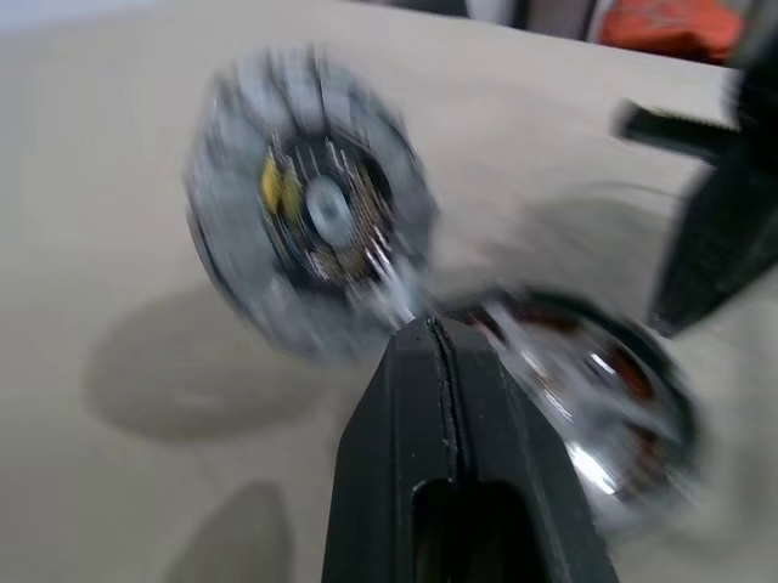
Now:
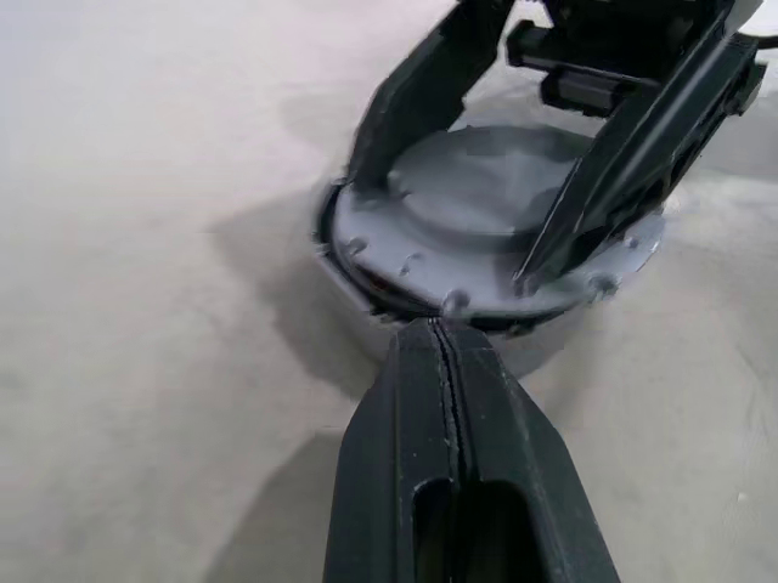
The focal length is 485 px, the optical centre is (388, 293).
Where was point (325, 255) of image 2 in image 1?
moved
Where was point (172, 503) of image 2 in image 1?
out of view
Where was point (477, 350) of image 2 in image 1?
on the gripper
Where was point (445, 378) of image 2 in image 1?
on the gripper
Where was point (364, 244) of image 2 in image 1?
moved
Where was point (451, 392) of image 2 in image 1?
on the gripper
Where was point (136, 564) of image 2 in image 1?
out of view
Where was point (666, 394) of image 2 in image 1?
out of view
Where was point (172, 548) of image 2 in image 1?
out of view
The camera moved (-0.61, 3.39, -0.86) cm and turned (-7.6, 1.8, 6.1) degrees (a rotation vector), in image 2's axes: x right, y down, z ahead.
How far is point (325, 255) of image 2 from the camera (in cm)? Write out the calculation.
Match in image 1: it moved, so can't triangulate
Depth ~ 14.6 cm
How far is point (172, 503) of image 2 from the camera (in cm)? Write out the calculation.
Match in image 1: out of view, so can't triangulate
Depth ~ 12.5 cm
